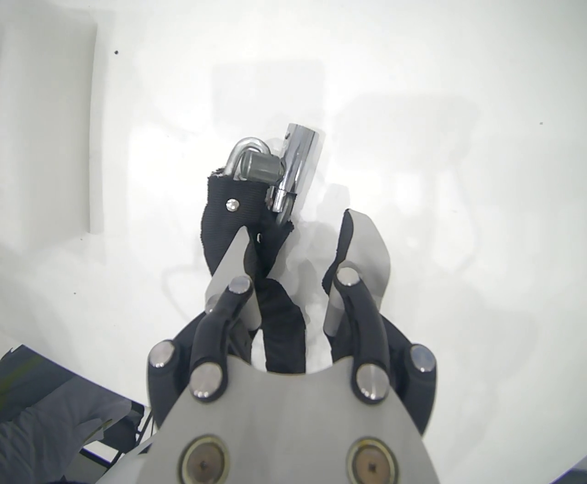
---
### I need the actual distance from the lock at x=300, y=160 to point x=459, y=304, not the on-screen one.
14.0 centimeters

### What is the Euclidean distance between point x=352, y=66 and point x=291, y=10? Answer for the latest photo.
4.4 centimeters

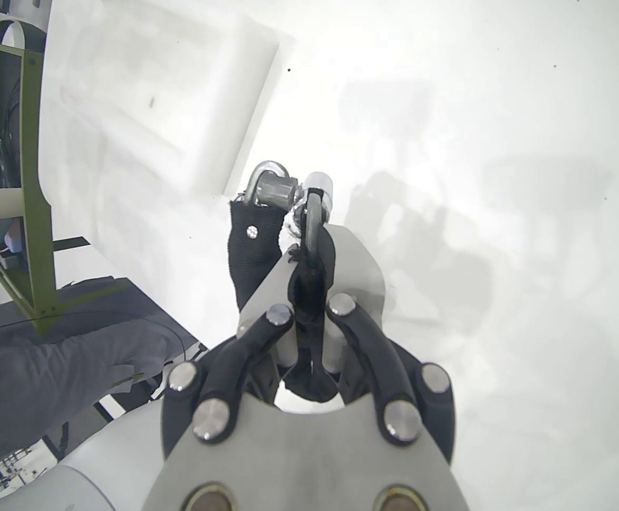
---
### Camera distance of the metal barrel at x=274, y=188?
10.7 centimeters

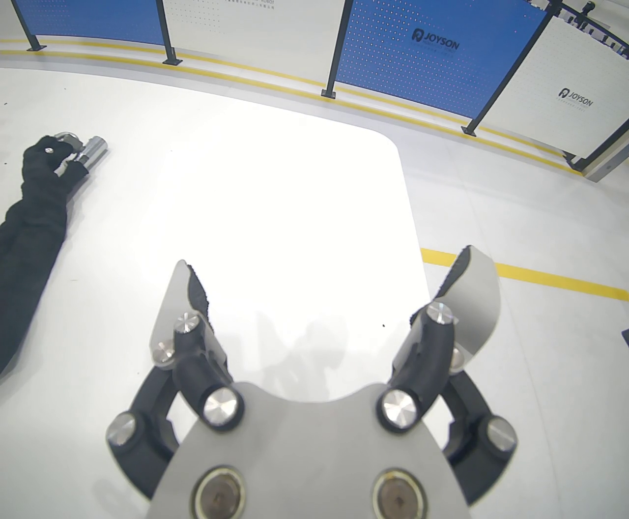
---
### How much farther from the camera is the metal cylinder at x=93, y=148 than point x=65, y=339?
9.3 centimeters

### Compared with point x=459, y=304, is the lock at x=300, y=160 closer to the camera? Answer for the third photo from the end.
Yes

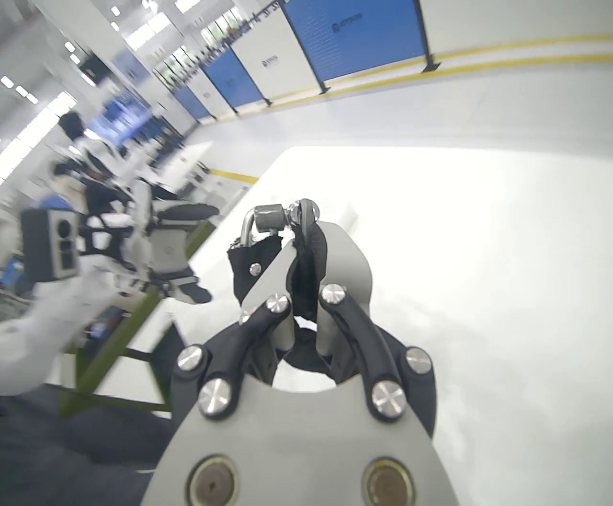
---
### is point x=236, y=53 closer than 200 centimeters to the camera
No

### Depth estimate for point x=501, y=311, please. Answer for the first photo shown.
13.9 centimeters

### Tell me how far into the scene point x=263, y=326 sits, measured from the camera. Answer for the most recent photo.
8.3 centimeters

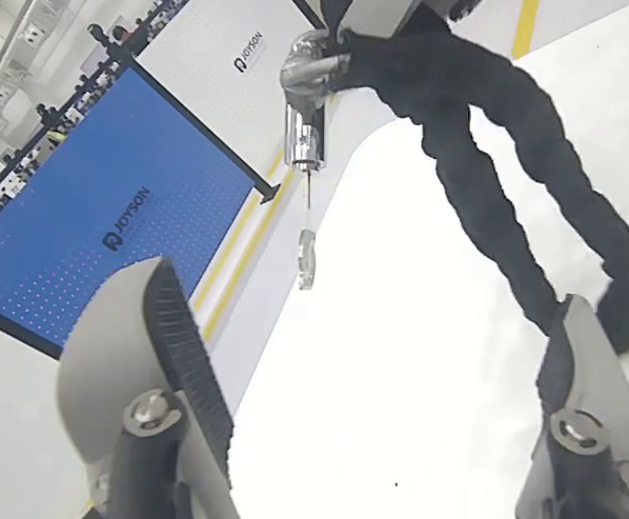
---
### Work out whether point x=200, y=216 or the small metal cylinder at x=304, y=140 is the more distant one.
Point x=200, y=216

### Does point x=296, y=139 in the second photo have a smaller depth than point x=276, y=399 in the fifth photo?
Yes

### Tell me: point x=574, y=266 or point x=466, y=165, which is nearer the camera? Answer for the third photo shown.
Point x=574, y=266

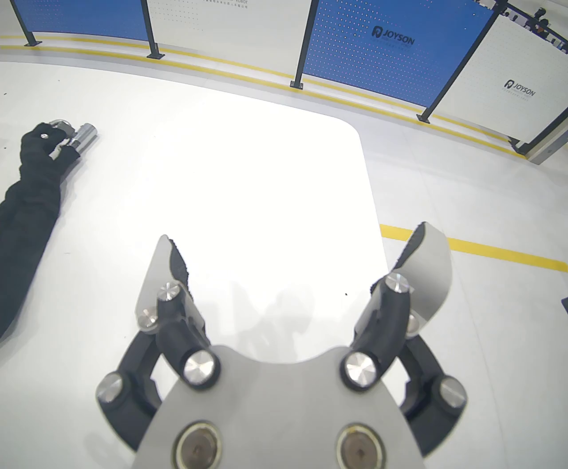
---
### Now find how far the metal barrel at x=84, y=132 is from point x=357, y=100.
251.7 centimeters

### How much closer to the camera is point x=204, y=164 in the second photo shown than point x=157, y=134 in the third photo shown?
8.4 centimeters

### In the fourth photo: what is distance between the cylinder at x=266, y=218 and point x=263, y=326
6.4 centimeters

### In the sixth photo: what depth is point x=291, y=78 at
220.9 centimeters

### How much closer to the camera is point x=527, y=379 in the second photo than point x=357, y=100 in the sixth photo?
201.6 centimeters

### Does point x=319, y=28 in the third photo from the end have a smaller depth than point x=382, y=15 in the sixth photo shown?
No

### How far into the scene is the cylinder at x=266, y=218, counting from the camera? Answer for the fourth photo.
12.9 centimeters

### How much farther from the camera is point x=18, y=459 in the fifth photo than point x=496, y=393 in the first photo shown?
201.8 centimeters

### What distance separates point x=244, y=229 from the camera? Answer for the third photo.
25.6 centimeters

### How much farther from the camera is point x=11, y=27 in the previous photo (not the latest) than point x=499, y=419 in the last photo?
453.1 centimeters

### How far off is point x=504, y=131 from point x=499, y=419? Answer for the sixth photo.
274.7 centimeters

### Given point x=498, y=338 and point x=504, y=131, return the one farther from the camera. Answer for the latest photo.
Point x=504, y=131

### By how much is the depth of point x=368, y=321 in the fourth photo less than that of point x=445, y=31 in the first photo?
2.4 centimeters

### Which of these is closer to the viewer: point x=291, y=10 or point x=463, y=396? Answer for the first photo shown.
Point x=291, y=10

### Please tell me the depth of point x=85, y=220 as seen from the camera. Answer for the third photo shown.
22.8 centimeters

